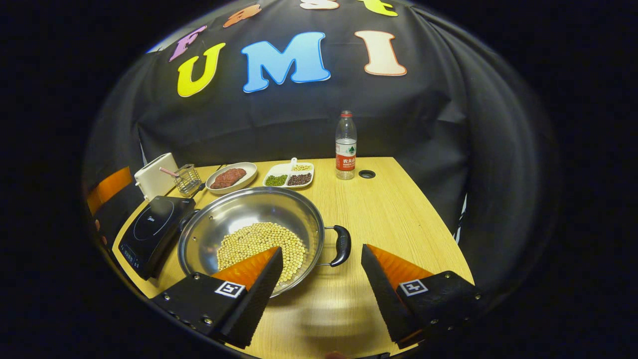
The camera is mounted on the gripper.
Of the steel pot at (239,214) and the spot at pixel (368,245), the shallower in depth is the spot at pixel (368,245).
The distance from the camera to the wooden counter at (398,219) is 316 millimetres.
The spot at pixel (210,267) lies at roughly 195 millimetres from the camera.
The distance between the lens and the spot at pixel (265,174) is 561 millimetres.
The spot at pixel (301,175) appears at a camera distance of 507 millimetres.
